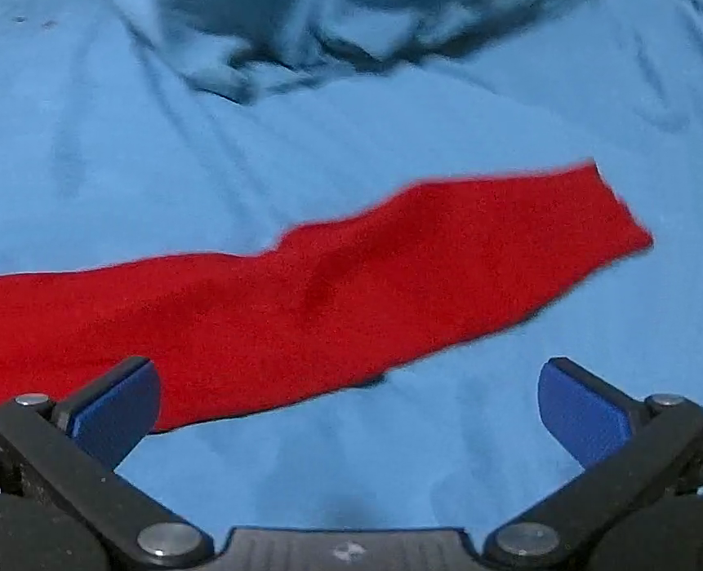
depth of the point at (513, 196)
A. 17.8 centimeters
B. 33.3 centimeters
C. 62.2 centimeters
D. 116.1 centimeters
B.

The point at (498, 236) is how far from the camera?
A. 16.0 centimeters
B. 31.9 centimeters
B.

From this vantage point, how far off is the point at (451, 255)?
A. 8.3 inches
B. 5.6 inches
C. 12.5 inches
C.

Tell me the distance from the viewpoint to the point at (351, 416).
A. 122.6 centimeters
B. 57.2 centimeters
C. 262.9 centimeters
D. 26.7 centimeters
D.

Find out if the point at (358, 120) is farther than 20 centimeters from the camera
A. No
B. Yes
B.

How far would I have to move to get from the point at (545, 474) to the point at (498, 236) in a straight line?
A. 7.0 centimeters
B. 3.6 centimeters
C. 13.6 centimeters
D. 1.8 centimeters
C.

